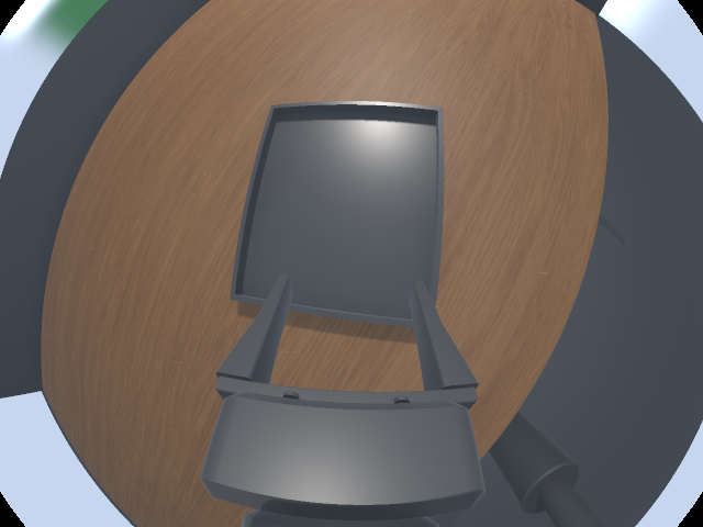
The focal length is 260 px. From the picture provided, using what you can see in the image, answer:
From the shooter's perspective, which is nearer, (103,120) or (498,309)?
(498,309)

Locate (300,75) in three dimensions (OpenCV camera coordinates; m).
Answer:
(-0.068, -0.250, 0.279)

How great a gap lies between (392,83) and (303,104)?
0.110m

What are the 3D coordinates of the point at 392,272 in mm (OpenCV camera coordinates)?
(38, 9, 236)

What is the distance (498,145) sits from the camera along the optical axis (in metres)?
0.237

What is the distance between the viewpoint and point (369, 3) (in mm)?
286

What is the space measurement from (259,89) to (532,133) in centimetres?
35.5

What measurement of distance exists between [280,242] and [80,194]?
1.822ft

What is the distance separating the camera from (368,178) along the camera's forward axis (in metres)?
0.248

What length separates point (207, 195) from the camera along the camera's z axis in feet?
0.907

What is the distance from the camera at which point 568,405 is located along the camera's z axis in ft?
3.091

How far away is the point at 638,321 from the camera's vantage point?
90.2 cm

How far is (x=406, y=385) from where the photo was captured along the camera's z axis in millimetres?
226

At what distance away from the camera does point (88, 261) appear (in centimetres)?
31.0

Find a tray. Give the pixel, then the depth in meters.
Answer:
[345,209], 0.248 meters

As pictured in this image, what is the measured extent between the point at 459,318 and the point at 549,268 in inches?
4.54

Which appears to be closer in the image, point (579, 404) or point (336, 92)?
point (336, 92)

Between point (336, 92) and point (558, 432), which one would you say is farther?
point (558, 432)
